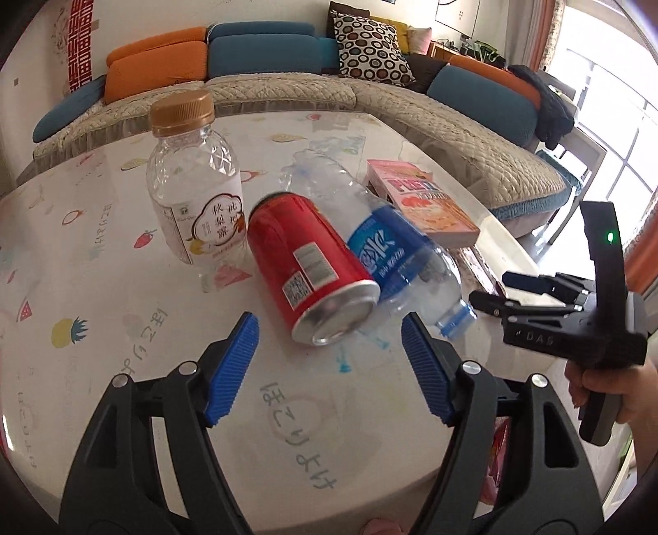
Do you have the gold cap in sight? Return a boolean.

True

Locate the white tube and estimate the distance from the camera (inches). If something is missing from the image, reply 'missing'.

missing

Could you estimate how far the crushed blue-label bottle is from the camera in inches? Round it. If something is missing from the image, reply 'missing'.

7 in.

Find the sectional sofa and give the pixel. If something is missing from the image, reply 'missing'.

[452, 119]

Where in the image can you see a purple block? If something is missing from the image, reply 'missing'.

missing

